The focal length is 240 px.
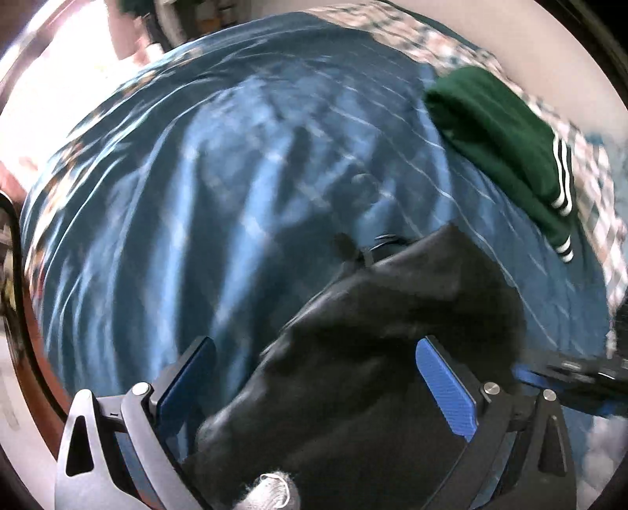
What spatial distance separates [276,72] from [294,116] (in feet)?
0.473

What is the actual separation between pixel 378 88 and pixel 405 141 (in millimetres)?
136

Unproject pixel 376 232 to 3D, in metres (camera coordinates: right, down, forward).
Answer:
(0.058, -0.032, 0.224)

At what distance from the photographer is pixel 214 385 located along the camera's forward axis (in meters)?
0.176

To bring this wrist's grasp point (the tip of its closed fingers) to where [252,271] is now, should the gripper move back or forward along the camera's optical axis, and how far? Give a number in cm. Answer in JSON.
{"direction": "forward", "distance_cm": 7.6}

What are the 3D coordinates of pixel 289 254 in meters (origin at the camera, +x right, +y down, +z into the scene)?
(-0.023, -0.010, 0.213)

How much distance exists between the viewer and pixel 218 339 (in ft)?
0.617

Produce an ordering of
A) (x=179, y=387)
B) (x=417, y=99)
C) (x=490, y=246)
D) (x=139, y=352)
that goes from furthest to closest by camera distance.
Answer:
(x=417, y=99) → (x=490, y=246) → (x=139, y=352) → (x=179, y=387)

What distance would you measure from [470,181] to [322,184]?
0.202 meters

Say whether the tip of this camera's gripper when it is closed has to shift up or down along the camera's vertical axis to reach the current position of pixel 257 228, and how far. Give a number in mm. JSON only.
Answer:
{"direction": "up", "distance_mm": 69}

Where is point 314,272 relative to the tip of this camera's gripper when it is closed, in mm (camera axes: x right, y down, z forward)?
(-1, -29, 80)

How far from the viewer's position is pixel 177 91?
0.288 meters

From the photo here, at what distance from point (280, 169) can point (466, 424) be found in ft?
0.850

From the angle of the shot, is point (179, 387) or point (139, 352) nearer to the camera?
point (179, 387)

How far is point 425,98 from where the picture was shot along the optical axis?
10.45 inches

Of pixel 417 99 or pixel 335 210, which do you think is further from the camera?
pixel 417 99

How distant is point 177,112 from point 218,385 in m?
0.379

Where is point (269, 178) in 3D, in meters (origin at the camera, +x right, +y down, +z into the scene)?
(-0.049, -0.091, 0.239)

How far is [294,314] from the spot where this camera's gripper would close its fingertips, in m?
0.070

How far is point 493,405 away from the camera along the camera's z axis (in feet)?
0.169

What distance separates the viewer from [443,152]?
0.893 ft

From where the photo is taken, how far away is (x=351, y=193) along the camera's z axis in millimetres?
237

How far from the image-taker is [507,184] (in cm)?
25.1

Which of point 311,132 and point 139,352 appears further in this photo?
point 311,132

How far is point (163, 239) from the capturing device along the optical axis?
212 mm

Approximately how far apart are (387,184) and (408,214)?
0.040 m

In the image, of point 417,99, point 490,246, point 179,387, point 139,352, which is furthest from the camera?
point 417,99
